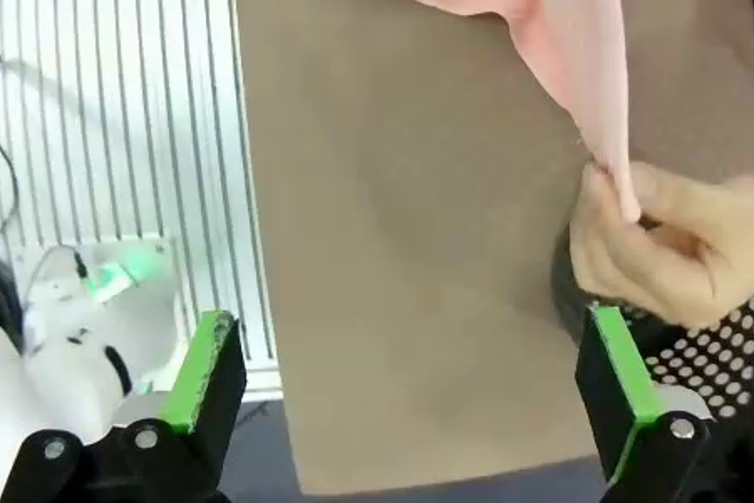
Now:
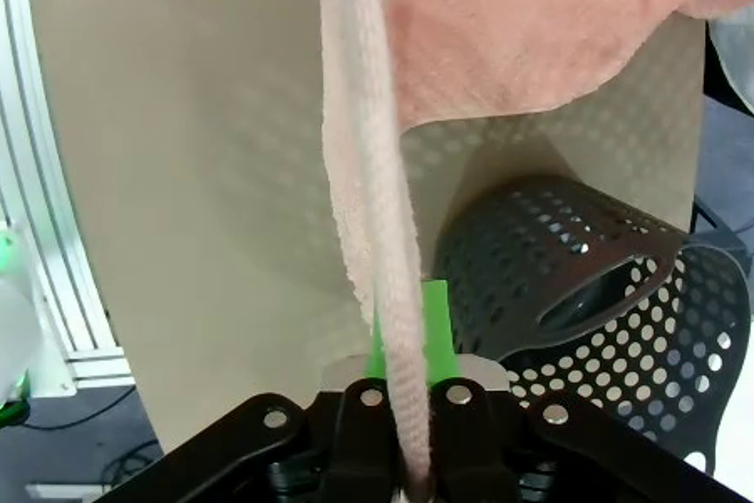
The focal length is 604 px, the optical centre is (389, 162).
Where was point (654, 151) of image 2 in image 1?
[725, 169]
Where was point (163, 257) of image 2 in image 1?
[324, 245]
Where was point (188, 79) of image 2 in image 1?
[361, 93]
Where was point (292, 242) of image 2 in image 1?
[436, 236]
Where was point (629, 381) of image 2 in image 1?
[721, 357]
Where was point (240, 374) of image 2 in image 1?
[378, 364]
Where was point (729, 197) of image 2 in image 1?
out of view
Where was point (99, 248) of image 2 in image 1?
[268, 235]
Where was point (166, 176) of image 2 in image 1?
[336, 173]
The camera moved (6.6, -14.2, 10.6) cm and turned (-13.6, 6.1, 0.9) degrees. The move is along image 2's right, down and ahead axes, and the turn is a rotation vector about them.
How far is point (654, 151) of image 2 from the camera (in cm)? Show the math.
Match in image 1: (725, 169)
Lens distortion: too large to triangulate
Depth ≈ 55.4 cm
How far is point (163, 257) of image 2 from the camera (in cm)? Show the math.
Match in image 1: (324, 245)
Lens distortion: too large to triangulate
Depth ≈ 50.1 cm
